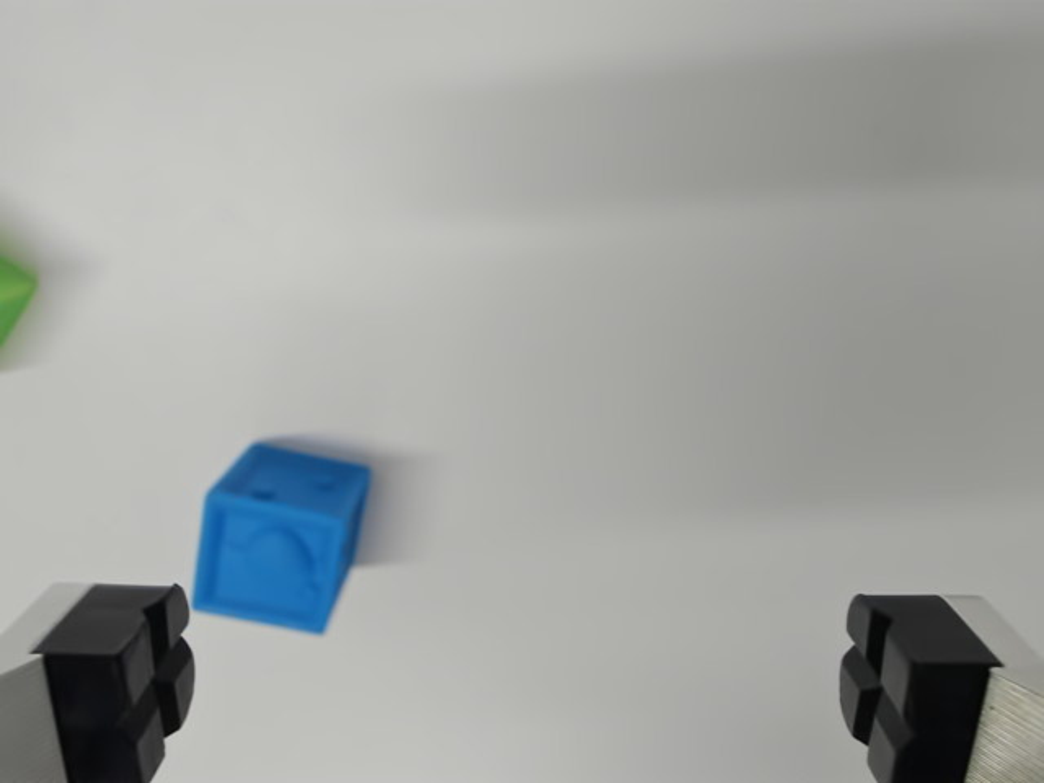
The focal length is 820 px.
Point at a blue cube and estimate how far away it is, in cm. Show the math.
Pixel: (284, 513)
Endpoints: (261, 620), (295, 453)
Size in pixels = sqrt((295 - 261)**2 + (620 - 453)**2) = 170 px
Physical size ~ 7.2 cm
Depth = focal length * physical size / size in pixels = 820 * 7.2 / 170 = 34.7 cm
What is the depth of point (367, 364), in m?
0.357
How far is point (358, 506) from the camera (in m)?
0.357
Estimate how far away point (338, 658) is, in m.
0.403
